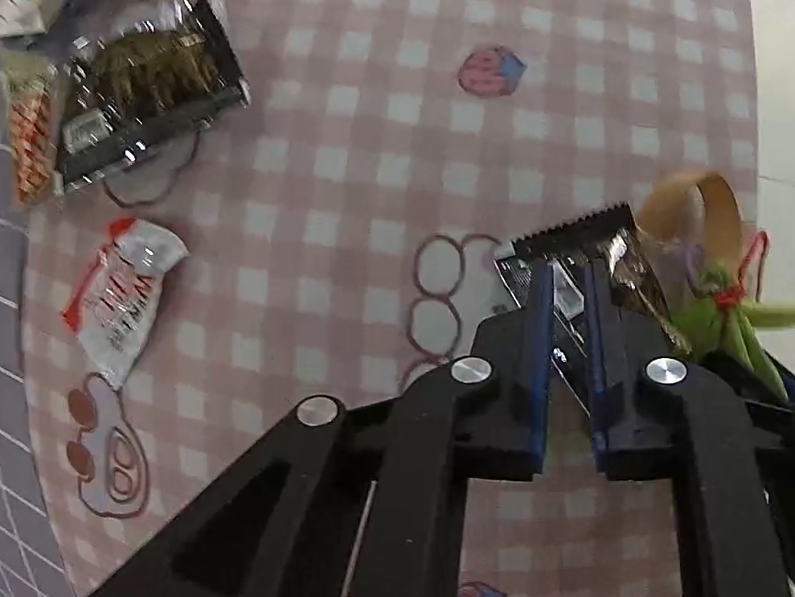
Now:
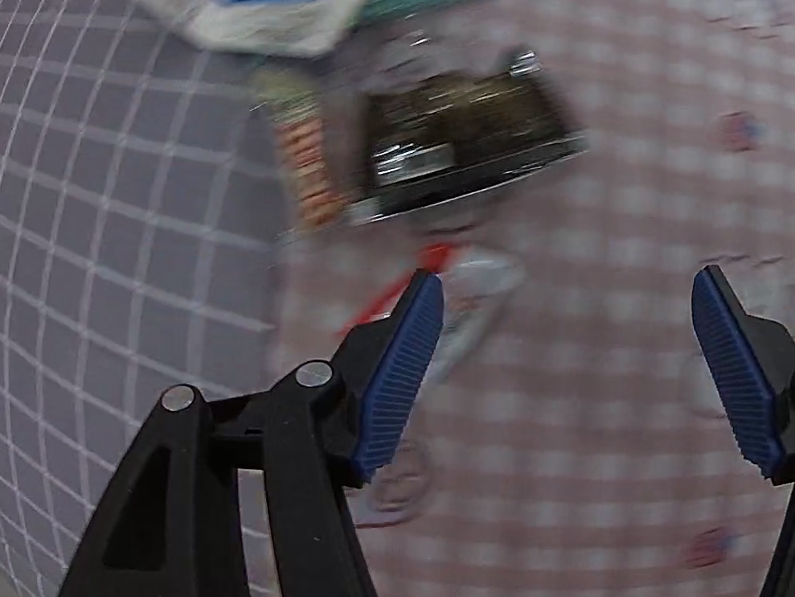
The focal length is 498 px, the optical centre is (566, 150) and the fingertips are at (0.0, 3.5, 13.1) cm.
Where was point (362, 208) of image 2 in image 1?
[56, 183]
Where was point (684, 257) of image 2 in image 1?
[394, 232]
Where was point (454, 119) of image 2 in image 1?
[116, 78]
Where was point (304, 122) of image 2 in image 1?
[32, 100]
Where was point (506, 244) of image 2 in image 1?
[183, 217]
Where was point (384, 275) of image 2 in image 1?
[88, 253]
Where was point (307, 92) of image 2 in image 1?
[45, 69]
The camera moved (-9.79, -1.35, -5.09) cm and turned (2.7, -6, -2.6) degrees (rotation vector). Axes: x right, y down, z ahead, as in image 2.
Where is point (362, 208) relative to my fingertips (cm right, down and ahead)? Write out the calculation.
Match in image 1: (56, 183)
Lens distortion: too large to triangulate
Estimated depth ≈ 18.0 cm
Right of the camera ≈ -7.9 cm
Down from the camera ≈ 2.2 cm
From the fingertips = (right, down, depth) - fingertips = (-7.9, 2.2, 18.0) - (0.0, 3.5, 13.1) = (-7.9, -1.3, 4.9) cm
Is that point where the fingertips would close? no
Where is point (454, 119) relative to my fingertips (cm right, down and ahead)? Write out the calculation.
Match in image 1: (116, 78)
Lens distortion: too large to triangulate
Estimated depth ≈ 18.5 cm
Right of the camera = (x - centre x) × depth / focal length = (454 - 566) × 18.5 / 498 = -4.2 cm
Down from the camera = (y - centre y) × depth / focal length = (119 - 150) × 18.5 / 498 = -1.2 cm
From the fingertips = (right, down, depth) - fingertips = (-4.2, -1.2, 18.5) - (0.0, 3.5, 13.1) = (-4.2, -4.7, 5.4) cm
Is that point where the fingertips would close? no
